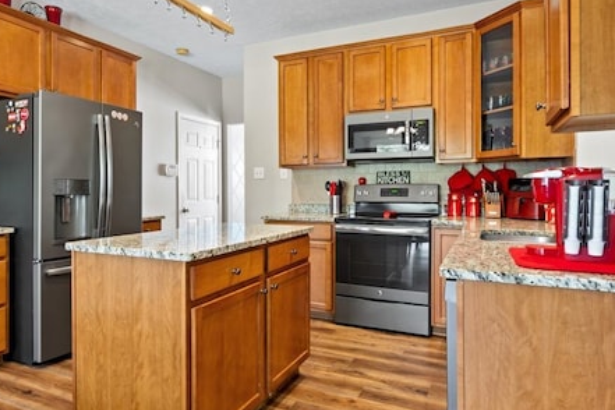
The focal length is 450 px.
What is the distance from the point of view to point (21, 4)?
327cm

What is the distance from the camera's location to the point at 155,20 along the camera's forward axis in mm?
3907

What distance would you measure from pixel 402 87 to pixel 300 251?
1.95 m

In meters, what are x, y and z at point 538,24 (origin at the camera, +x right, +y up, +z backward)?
(1.59, 1.26, -3.22)

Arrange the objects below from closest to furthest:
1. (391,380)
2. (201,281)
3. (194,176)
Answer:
(201,281)
(391,380)
(194,176)

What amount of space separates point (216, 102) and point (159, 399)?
483 cm

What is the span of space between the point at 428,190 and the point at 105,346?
2967mm

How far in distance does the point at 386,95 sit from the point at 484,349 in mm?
2846

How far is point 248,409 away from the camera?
2.06m

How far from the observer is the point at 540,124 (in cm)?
328

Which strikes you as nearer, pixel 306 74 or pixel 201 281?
pixel 201 281

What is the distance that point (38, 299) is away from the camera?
2.73m

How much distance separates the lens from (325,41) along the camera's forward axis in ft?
14.4

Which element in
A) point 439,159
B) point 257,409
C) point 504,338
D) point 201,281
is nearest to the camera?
point 504,338

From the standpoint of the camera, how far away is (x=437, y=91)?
3718mm

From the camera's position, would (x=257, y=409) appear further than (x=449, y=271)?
Yes

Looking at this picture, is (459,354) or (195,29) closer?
(459,354)

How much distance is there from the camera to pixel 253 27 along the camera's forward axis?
13.7 feet

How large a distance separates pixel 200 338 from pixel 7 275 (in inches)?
73.2

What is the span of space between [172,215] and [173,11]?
2281 mm

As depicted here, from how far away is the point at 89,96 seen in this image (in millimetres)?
3559

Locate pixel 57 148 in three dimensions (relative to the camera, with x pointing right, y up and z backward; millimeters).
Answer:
(-1606, 363, -2764)

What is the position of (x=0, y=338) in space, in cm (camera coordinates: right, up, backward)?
(-192, -83, -271)
